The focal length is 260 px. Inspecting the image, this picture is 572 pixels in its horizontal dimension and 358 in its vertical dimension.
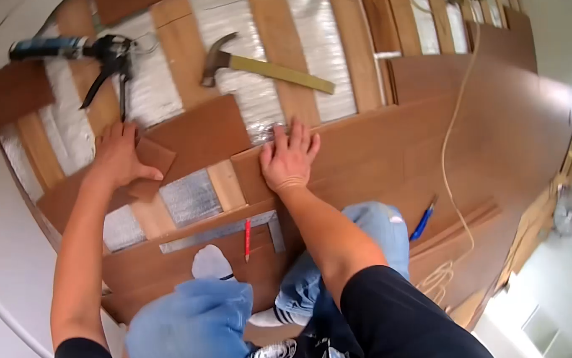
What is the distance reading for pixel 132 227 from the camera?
1.814ft

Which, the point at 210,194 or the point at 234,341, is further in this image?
the point at 210,194

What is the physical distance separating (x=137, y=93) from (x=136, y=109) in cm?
3.6

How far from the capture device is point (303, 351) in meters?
0.288

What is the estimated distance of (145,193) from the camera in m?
0.501

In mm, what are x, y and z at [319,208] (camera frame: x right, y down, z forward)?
(59, 51, 456)

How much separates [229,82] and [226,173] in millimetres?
202

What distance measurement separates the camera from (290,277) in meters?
0.696

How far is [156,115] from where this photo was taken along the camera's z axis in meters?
0.487

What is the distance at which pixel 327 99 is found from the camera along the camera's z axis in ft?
1.984

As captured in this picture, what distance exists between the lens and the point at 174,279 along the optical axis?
605 mm

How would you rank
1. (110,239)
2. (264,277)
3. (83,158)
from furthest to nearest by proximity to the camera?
(264,277) > (110,239) > (83,158)

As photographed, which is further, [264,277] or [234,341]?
[264,277]

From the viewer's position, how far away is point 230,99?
0.495 meters

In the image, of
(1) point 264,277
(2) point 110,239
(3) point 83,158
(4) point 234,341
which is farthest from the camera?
(1) point 264,277

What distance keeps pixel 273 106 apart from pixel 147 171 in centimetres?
30.2

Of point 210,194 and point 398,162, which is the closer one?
point 210,194

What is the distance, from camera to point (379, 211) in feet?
1.504

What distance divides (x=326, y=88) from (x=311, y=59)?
0.075 m

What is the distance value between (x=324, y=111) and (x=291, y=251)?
0.389 m

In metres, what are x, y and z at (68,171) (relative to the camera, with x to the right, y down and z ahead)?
(-0.499, -0.032, 0.446)

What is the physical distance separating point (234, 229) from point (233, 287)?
140 mm

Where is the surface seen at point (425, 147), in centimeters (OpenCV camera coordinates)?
(45.1, -10.8, 74.6)
